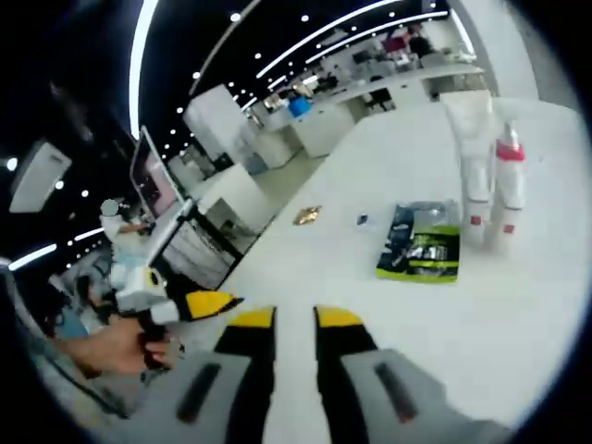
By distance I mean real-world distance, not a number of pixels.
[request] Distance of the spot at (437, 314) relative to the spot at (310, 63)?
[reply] 6.18 m.
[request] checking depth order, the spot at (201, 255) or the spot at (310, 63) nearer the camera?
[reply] The spot at (201, 255).
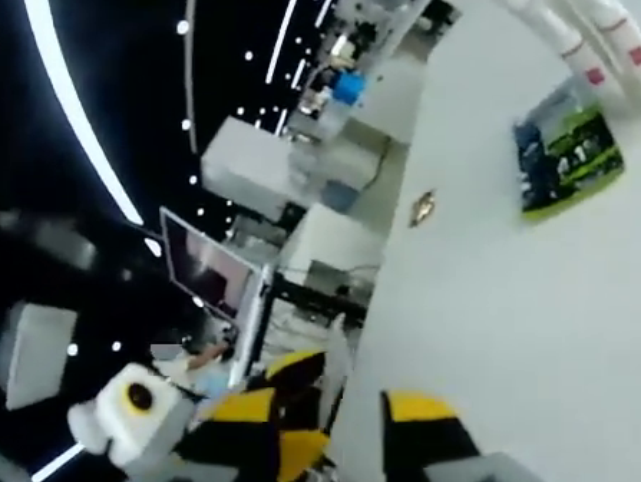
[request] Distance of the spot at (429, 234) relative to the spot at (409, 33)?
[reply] 2.89 m.
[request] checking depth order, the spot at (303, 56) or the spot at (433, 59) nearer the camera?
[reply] The spot at (433, 59).
